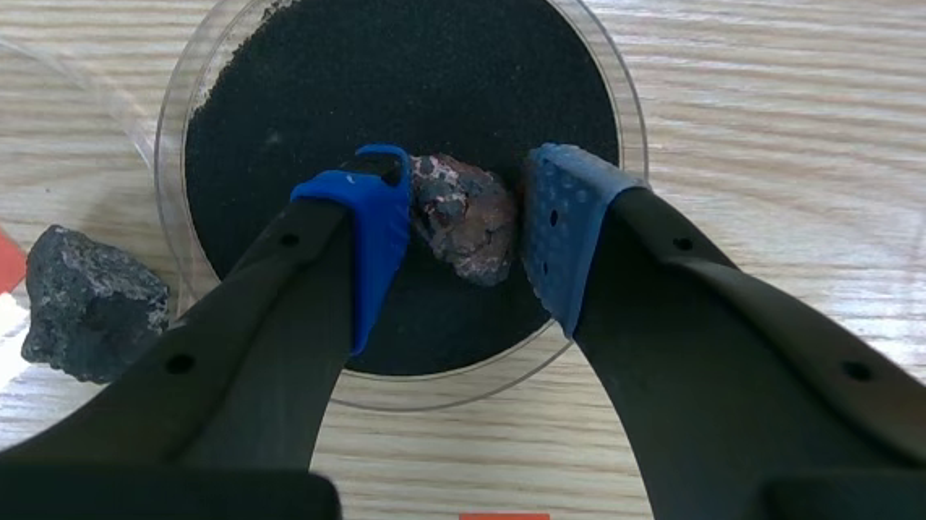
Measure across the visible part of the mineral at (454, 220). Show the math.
Physical size ≈ 2.4 cm
Endpoints: (412, 220), (514, 220)
Size in pixels = 514 - 412 = 102 px
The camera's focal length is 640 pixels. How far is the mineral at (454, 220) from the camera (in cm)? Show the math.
Distance = focal length · physical size / size in pixels = 640 · 2.4 / 102 = 15.1 cm
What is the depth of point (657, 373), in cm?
10.2
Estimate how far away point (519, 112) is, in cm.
13.0
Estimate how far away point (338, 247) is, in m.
0.11
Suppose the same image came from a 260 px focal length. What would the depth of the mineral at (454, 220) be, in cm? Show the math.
Distance = focal length · physical size / size in pixels = 260 · 2.4 / 102 = 6.1 cm
